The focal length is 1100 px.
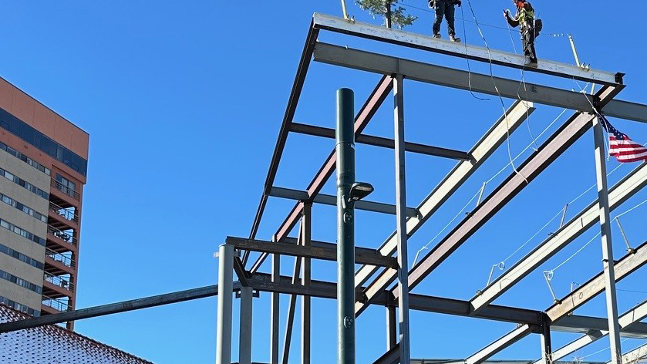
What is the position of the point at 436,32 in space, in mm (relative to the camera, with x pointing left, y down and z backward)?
(-1957, -2612, -18967)

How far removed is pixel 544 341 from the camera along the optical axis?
23.0m

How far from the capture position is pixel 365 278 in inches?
951

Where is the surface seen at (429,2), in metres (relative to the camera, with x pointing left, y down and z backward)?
(-1.86, -3.14, -19.06)

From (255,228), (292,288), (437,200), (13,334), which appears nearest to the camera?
(292,288)

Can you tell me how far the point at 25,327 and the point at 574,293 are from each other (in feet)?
37.2

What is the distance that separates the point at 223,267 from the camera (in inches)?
620

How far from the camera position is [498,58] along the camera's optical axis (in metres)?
19.0

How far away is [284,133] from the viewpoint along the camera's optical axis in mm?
21204

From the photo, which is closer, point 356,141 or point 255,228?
point 356,141

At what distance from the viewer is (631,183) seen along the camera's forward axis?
69.3 ft

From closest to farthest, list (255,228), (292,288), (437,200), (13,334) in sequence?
(292,288)
(437,200)
(255,228)
(13,334)

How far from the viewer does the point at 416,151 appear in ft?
69.0

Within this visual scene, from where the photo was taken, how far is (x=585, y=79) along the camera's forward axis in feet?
63.1

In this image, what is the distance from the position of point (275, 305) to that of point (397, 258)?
8757 mm

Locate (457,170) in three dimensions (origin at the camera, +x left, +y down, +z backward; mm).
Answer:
(-2716, -224, -22122)

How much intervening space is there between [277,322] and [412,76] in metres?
9.17

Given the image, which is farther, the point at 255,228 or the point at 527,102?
the point at 255,228

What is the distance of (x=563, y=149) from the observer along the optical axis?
2010cm

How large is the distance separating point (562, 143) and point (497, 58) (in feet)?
7.36

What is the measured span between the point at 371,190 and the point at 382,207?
35.8ft

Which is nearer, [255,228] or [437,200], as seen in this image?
[437,200]

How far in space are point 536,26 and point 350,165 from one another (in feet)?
26.7
